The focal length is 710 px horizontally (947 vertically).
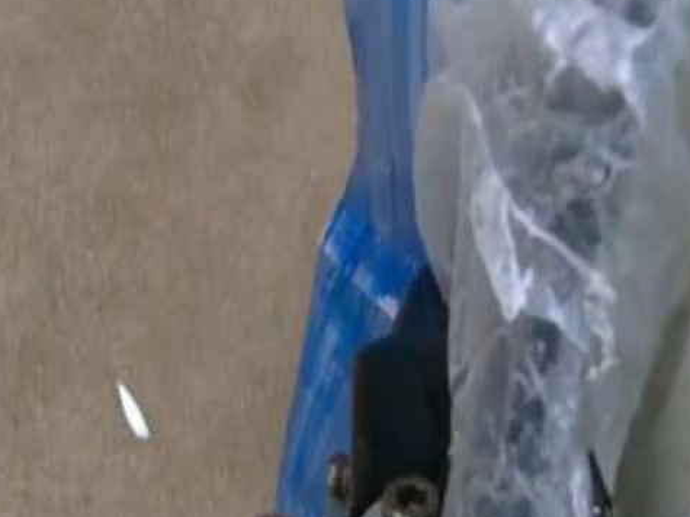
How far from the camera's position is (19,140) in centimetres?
42.3

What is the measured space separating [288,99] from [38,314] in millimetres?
177

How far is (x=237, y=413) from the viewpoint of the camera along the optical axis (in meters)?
0.417

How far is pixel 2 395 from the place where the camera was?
0.396 meters

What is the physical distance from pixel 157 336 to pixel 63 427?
0.064 metres

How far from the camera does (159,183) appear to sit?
1.419ft

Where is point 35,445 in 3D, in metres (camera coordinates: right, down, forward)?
(-0.171, 0.078, 0.395)

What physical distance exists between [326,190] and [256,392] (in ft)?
0.344

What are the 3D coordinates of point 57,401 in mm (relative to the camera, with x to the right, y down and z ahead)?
(-161, 61, 401)

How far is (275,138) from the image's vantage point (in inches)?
17.78

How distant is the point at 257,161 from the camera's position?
0.447 m

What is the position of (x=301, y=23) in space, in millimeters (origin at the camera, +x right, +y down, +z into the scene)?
(-27, -113, 469)

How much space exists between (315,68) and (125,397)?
0.194 metres

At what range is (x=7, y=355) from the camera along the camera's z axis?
0.401m

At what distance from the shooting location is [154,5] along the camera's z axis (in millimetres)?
454

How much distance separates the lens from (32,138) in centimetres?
42.5
